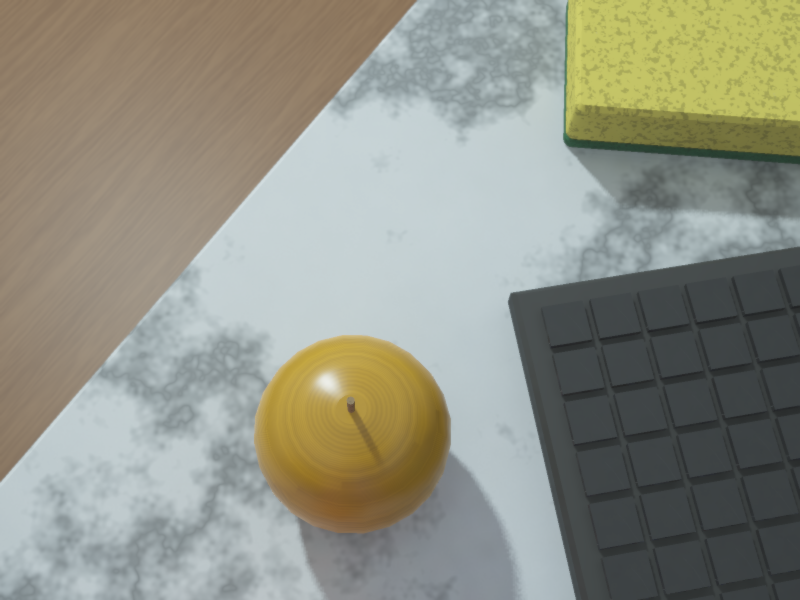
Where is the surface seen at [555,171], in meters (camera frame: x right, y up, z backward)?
(0.065, 0.054, -0.452)

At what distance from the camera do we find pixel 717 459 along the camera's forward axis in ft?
1.29

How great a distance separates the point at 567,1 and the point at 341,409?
0.23 metres

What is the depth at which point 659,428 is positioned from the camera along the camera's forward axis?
0.40 metres

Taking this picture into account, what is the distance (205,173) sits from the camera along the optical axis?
4.245 ft

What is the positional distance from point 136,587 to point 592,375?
7.19 inches

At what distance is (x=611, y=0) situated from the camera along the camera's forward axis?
44.5cm

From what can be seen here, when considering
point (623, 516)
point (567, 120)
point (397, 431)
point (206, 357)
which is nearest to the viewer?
point (397, 431)

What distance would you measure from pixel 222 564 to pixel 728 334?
0.21m

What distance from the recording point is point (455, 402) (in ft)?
1.36

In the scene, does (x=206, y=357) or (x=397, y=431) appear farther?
(x=206, y=357)

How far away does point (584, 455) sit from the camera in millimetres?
392

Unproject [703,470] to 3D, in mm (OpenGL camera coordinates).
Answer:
(109, -61, -391)

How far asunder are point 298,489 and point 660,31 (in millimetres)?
237

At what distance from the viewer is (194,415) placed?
41.1 cm

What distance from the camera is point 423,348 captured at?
0.42m

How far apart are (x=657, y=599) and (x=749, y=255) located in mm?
140

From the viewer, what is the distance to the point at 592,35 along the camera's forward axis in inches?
17.29

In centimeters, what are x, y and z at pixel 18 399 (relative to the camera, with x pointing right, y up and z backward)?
(-41.9, -10.9, -118.9)

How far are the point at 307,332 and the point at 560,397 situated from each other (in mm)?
101

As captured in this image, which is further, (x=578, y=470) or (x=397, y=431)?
(x=578, y=470)

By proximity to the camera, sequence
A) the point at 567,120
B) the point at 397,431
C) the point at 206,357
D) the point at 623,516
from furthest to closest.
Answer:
the point at 567,120
the point at 206,357
the point at 623,516
the point at 397,431
